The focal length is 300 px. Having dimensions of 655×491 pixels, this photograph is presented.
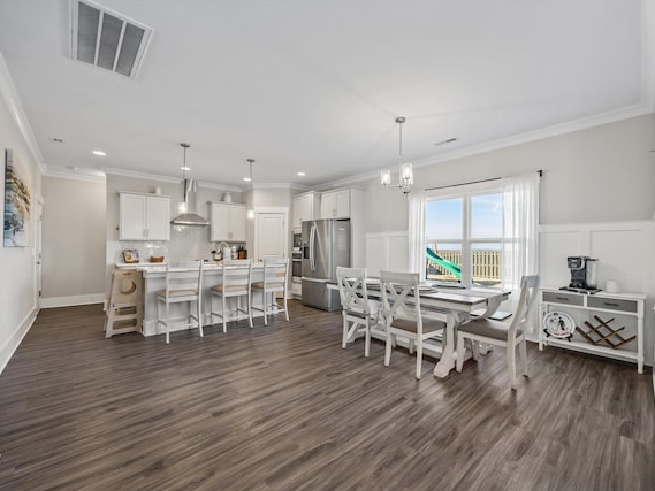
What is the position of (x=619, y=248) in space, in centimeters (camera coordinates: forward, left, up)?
(320, -318, -4)

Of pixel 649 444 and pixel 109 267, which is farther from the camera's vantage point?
pixel 109 267

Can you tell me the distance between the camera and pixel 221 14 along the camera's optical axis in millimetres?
1957

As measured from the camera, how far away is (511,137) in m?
3.98

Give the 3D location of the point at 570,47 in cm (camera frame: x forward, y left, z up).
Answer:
(219, -180, 147)

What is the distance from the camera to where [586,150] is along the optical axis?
3.43m

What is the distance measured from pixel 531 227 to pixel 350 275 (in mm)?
2419

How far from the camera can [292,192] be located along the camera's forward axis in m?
7.31

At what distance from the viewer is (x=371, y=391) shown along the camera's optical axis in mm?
2524

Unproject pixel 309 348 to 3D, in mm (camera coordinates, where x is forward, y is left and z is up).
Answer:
(3591, 211, -1223)

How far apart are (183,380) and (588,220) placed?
461cm

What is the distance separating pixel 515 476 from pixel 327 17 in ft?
9.51

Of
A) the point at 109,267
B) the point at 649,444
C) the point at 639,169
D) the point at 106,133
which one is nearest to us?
the point at 649,444

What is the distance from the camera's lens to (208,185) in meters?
7.18

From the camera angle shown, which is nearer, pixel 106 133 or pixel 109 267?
pixel 106 133

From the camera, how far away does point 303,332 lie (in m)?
4.28

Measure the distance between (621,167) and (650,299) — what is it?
1.42 m

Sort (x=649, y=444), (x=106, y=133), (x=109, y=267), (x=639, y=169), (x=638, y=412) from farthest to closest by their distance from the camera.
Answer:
1. (x=109, y=267)
2. (x=106, y=133)
3. (x=639, y=169)
4. (x=638, y=412)
5. (x=649, y=444)

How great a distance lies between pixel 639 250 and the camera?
308 centimetres

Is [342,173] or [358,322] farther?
[342,173]

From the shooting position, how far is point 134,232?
239 inches

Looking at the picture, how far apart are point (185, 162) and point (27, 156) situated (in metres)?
2.00

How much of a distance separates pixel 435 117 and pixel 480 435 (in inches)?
122
